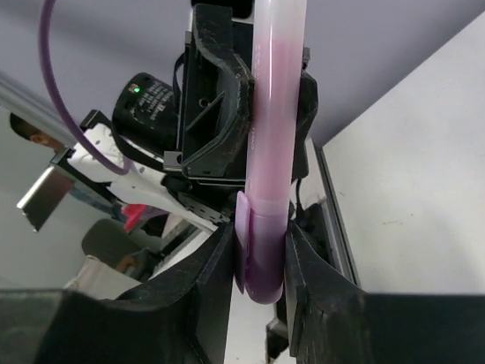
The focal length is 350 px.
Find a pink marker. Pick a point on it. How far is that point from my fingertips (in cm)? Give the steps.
Where the fingertips would meet: at (259, 232), depth ≈ 14.9 cm
Pink marker: at (279, 8), depth ≈ 10.8 cm
Forward = object depth - fingertip depth = 10.8 - 14.9 = -4.1 cm
Right of the fingertips ≈ 0.8 cm
Down from the fingertips ≈ -7.5 cm
Total distance = √(forward² + right² + down²) = √((-4.1)² + 0.8² + (-7.5)²) = 8.6 cm
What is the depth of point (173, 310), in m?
0.060
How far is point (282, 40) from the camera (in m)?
0.111
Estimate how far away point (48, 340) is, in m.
0.032
